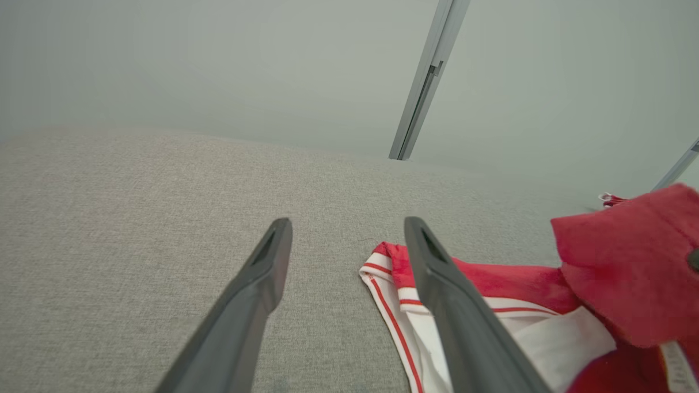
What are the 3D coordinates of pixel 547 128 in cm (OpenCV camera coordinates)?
(58.4, -20.2, 80.8)

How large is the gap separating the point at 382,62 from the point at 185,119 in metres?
0.48

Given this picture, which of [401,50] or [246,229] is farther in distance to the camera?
[401,50]

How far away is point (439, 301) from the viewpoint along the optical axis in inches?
2.88

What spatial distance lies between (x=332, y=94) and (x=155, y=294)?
0.59m

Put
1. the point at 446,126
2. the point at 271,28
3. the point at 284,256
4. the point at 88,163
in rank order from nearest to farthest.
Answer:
the point at 284,256 < the point at 88,163 < the point at 271,28 < the point at 446,126

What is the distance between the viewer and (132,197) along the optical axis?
10.33 inches

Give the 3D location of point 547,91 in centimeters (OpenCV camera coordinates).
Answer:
(53.7, -28.6, 74.4)

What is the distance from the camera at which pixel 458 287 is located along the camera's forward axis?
72 mm

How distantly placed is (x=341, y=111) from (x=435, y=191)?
1.322 feet

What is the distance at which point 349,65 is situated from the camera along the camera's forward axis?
65.1cm

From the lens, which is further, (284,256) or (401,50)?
(401,50)

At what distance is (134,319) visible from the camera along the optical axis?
17.2 centimetres

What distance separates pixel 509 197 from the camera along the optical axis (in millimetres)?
427

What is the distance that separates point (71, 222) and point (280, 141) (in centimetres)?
53.4

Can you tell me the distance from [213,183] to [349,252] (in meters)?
0.17

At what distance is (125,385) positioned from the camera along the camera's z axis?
14.4 cm

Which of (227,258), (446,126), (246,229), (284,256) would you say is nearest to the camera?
(284,256)

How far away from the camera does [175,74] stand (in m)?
0.61

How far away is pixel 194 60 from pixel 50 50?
0.28 m

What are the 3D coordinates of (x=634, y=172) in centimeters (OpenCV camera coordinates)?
(100.8, -8.7, 93.7)

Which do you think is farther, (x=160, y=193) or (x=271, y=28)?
(x=271, y=28)

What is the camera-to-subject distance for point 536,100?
2.486ft
